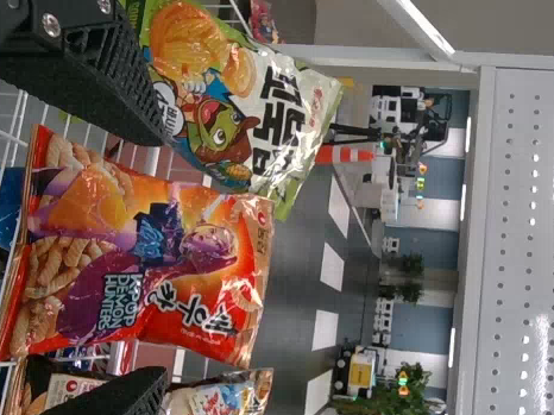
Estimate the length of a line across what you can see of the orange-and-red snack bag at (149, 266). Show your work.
Real span ≈ 20.5 cm
Opposite edges: (17, 242), (265, 287)
Span in the image = √((265 − 17)² + (287 − 242)²) = 252 px
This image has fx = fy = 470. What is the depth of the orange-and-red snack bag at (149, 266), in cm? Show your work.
Distance = focal length × real span ÷ span in the image = 470 × 20.5 ÷ 252 = 38.2 cm
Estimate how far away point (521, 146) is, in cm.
45.8
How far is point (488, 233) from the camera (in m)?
0.448
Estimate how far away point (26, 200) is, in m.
0.342
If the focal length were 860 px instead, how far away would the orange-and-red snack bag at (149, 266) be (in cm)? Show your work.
Distance = focal length × real span ÷ span in the image = 860 × 20.5 ÷ 252 = 70.0 cm
